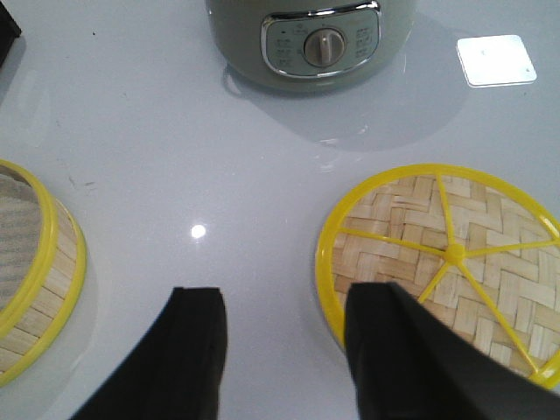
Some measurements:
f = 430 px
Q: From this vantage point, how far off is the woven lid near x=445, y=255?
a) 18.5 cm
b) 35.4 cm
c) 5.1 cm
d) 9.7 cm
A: b
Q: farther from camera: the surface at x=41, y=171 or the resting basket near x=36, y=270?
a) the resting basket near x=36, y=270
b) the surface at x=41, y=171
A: b
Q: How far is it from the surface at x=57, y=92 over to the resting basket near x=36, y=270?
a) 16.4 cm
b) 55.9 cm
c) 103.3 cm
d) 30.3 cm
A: d
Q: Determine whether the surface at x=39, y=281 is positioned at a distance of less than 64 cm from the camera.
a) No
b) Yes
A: b
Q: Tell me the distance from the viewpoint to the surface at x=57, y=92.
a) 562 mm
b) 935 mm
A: a
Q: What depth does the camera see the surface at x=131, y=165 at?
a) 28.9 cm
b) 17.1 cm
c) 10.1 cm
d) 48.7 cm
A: d
